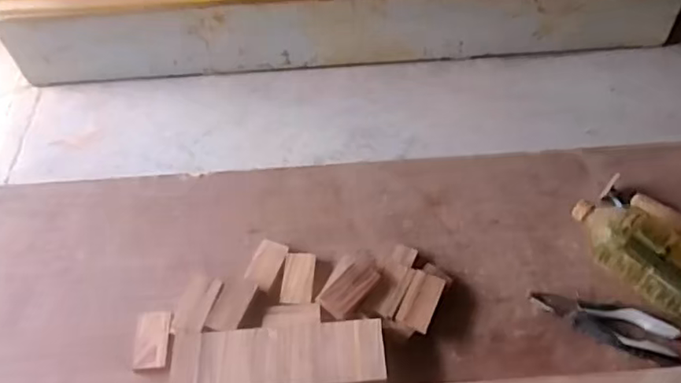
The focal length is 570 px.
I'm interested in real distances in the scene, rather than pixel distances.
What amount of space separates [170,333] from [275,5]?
1.511m

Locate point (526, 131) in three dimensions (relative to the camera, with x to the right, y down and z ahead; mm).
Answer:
(699, -226, 2139)

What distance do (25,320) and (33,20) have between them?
144.1 centimetres

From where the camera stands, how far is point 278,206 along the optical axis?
36.65 inches

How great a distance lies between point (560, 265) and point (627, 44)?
1604 millimetres

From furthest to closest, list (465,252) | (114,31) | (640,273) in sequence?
(114,31) → (465,252) → (640,273)

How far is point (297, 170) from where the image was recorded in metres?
0.956

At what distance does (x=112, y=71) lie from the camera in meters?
2.142

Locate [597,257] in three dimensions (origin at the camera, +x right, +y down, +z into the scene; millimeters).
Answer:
(371, 95, 820)

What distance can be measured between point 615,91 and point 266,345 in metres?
1.837

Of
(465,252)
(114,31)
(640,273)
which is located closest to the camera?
(640,273)

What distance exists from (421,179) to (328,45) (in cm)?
132.7

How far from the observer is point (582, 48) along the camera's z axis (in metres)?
2.108

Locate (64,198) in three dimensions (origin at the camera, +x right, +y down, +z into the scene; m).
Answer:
(-0.451, 0.011, 0.951)

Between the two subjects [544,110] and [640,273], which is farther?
[544,110]

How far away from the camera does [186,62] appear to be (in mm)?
2133

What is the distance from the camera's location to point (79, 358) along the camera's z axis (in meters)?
0.805

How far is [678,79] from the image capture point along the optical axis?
6.901 feet

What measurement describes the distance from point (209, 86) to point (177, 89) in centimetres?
11.3

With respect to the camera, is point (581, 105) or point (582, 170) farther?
point (581, 105)

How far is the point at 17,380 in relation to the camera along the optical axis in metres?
0.792

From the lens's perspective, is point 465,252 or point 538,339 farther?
point 465,252

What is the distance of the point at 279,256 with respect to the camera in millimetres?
866
